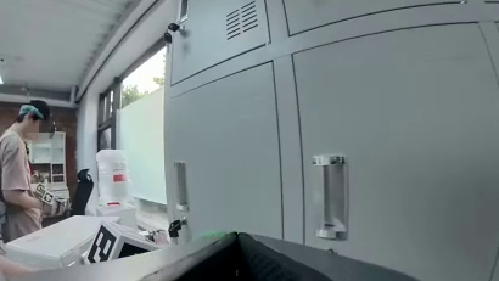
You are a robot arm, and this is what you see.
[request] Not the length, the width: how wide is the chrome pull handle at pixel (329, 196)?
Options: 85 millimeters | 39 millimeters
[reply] 39 millimeters
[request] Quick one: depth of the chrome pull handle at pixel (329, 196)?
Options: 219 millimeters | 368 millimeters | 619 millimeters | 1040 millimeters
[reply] 219 millimeters
